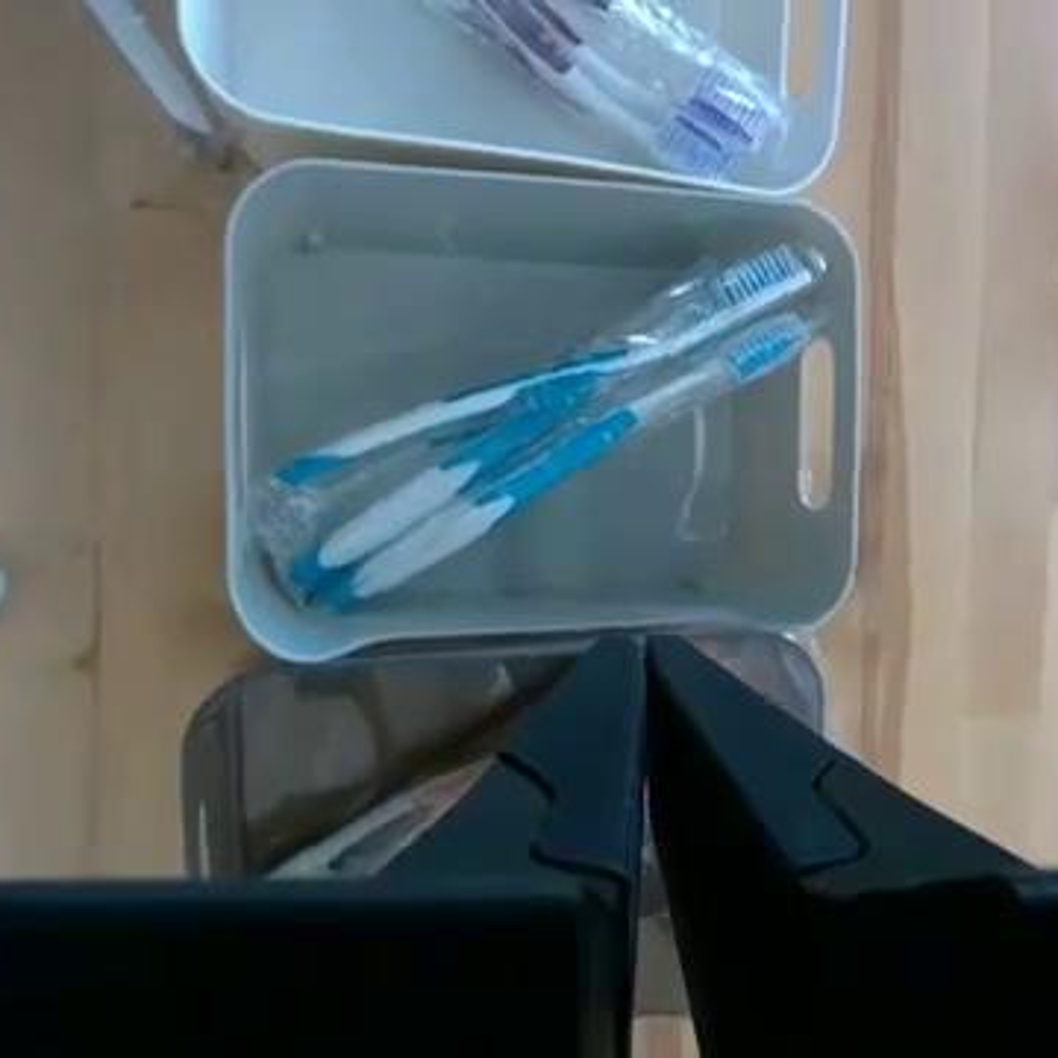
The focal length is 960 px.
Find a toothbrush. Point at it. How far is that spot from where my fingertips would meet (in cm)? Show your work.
Where the fingertips would meet: pixel (664, 685), depth ≈ 10.9 cm
Toothbrush: pixel (774, 339), depth ≈ 31.3 cm
Forward = object depth - fingertip depth = 31.3 - 10.9 = 20.4 cm
Right of the fingertips ≈ 5.6 cm
Down from the fingertips ≈ -7.8 cm
Distance = √(forward² + right² + down²) = √(20.4² + 5.6² + (-7.8)²) = 22.5 cm
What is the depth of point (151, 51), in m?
0.314
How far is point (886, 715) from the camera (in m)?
0.415
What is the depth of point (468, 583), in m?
0.354
